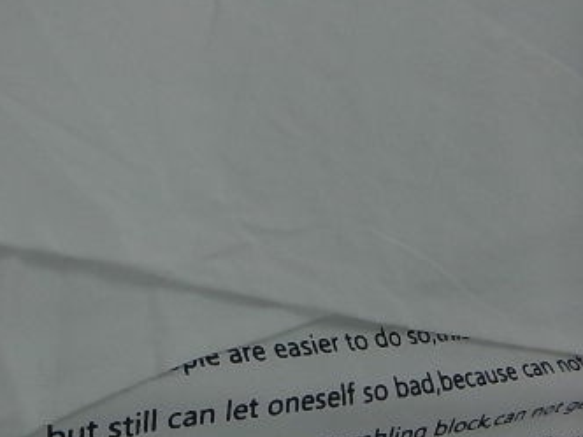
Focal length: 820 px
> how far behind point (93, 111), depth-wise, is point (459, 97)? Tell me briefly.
by 4.0 in
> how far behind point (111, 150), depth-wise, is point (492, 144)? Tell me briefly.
by 4.2 in
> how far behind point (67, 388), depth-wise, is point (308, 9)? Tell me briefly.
by 3.0 in
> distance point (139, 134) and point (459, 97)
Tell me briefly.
Estimated: 6.8 in.
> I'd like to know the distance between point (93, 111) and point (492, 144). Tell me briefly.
My estimate is 8.2 in.
